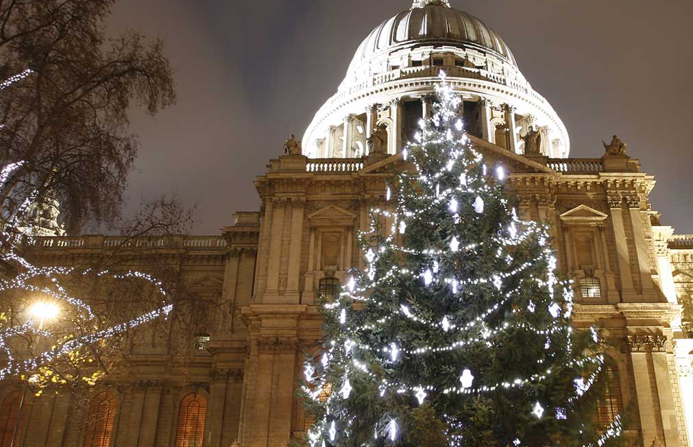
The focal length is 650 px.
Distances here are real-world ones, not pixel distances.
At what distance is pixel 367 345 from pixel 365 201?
20.2m

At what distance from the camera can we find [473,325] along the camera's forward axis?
16.6 metres

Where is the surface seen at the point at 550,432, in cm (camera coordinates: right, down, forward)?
(500, 509, 1551)

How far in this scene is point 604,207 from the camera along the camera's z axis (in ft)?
120

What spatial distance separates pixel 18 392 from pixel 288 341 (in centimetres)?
1956

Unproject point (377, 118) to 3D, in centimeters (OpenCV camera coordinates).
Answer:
(292, -937, 5841)

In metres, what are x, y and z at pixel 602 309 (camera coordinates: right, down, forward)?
(13.41, 4.48, 32.99)

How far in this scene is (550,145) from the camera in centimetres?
6146

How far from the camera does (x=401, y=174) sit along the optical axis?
65.9ft

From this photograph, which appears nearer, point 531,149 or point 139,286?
point 139,286

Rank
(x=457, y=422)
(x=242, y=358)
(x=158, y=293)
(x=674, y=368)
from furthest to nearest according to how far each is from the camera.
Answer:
(x=242, y=358) > (x=674, y=368) > (x=158, y=293) > (x=457, y=422)

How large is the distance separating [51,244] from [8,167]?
24615 mm

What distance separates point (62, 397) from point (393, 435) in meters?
31.4

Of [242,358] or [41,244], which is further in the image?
[242,358]

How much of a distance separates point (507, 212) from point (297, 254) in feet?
62.9

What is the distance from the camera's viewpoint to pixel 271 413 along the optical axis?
106 ft

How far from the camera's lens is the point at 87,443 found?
136 ft

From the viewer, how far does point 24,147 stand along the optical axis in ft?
57.2

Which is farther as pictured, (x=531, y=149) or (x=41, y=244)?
(x=531, y=149)

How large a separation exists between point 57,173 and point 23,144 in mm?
1123

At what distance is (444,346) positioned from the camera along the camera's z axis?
16.5 metres

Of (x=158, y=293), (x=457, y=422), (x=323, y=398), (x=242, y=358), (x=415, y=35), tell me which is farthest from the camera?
(x=415, y=35)

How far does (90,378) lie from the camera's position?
740 inches
